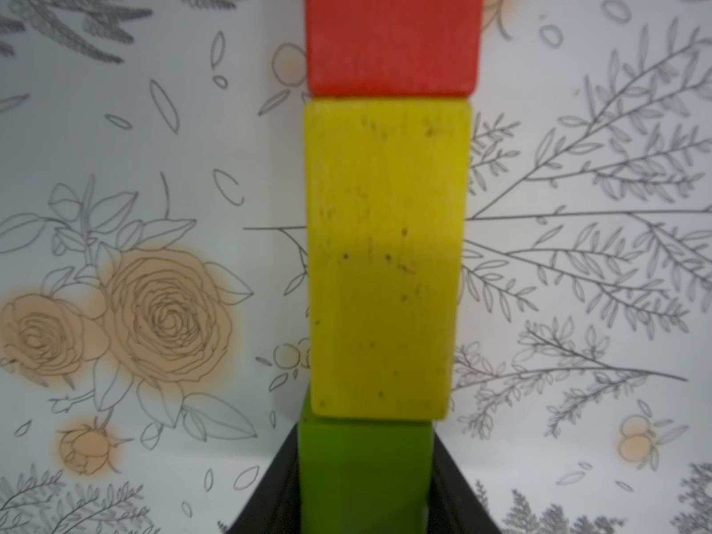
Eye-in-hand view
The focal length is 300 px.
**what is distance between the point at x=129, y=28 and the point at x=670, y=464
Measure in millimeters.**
201

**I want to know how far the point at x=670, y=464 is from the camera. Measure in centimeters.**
9.8

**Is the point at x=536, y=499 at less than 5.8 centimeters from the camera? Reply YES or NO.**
NO

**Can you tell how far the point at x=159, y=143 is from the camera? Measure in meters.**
0.082

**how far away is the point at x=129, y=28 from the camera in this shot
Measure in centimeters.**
7.6

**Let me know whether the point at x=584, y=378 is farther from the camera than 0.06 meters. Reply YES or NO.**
YES

